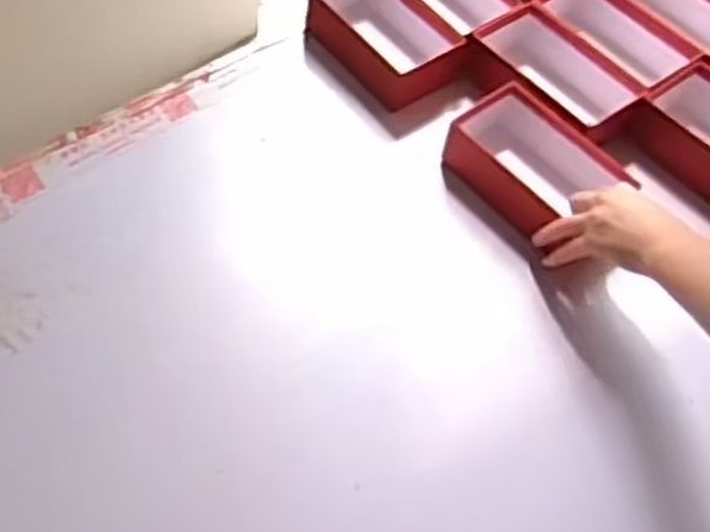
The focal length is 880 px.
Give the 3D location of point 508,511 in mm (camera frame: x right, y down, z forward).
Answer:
(111, 185, 721)

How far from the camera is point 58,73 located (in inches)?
61.02

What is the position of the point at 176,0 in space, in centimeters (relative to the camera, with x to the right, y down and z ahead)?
(-36.0, -53.0, 168.5)

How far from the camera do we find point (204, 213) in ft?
2.668

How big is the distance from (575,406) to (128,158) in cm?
46.0

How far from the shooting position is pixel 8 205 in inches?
31.39

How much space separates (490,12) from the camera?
97.4cm

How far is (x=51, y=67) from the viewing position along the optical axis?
1.535m

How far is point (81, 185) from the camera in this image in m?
0.817

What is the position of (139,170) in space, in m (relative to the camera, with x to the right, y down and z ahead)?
(-0.213, -0.094, 0.836)

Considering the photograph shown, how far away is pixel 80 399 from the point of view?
70.2 centimetres

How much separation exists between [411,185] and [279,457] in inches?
12.16

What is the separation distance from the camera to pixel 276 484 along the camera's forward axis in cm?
70.5

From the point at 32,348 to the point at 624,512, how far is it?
487 millimetres

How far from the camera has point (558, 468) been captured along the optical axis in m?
0.734
